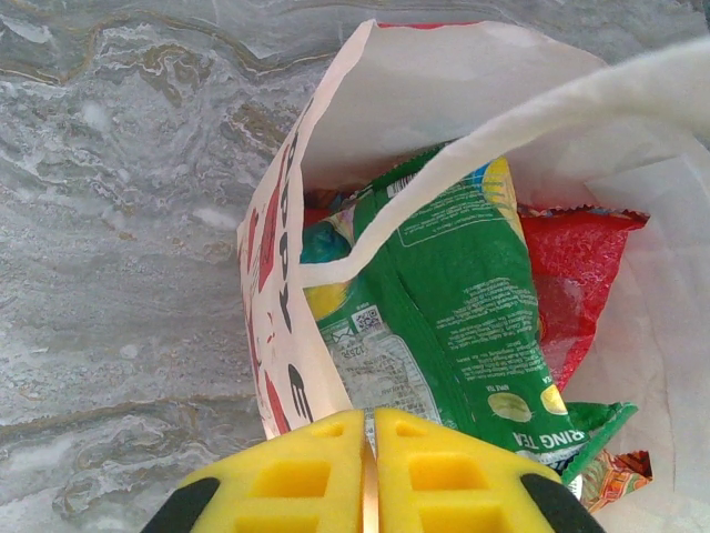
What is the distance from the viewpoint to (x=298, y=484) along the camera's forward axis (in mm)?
72

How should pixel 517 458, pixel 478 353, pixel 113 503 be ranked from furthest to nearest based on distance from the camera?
1. pixel 113 503
2. pixel 478 353
3. pixel 517 458

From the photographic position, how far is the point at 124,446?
0.30 meters

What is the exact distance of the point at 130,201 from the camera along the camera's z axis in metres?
0.32

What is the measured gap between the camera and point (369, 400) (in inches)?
6.90

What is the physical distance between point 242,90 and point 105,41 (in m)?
0.10

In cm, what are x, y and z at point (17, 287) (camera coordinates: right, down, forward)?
(-22.9, 1.3, 28.7)

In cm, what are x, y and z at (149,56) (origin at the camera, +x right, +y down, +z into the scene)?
(-16.1, -16.1, 32.9)

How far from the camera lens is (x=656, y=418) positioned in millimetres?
192

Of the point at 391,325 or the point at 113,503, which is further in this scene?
the point at 113,503

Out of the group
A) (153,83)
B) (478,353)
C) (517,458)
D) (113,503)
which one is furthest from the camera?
(153,83)

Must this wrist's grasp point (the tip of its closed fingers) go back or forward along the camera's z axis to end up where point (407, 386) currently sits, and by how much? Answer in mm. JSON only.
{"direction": "forward", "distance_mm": 79}

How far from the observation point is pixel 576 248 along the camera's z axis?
184mm

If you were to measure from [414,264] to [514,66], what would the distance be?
0.257 ft

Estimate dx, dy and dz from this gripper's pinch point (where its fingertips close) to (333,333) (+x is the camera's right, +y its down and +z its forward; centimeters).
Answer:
(-1.3, -0.7, 9.0)

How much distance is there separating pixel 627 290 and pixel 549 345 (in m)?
0.04

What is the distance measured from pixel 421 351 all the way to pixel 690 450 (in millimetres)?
125

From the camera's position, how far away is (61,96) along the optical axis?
0.31 metres

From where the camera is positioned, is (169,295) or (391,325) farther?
(169,295)

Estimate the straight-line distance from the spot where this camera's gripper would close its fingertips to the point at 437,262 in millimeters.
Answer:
89

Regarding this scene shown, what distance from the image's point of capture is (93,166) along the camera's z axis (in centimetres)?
30.9

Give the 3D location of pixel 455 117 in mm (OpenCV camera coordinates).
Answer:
(36, -56, 164)

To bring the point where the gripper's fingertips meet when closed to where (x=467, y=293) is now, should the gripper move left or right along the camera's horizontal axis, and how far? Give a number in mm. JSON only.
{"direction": "right", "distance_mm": 39}

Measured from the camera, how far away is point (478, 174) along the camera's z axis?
0.17m

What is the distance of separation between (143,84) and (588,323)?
0.34 m

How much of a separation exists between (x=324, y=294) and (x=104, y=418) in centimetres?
21.9
